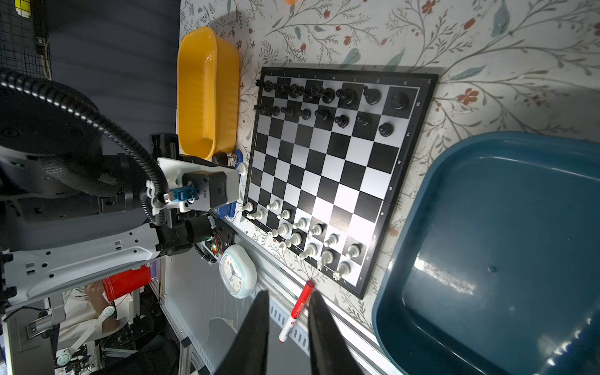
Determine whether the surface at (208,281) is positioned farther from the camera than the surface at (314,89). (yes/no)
yes
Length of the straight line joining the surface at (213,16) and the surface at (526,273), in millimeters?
669 millimeters
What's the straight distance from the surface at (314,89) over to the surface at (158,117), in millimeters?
595 millimeters
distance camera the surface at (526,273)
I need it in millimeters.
204 millimeters
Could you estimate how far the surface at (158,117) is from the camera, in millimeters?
675 millimeters
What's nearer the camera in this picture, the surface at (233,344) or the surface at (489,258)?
the surface at (233,344)
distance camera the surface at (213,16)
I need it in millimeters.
491 millimeters
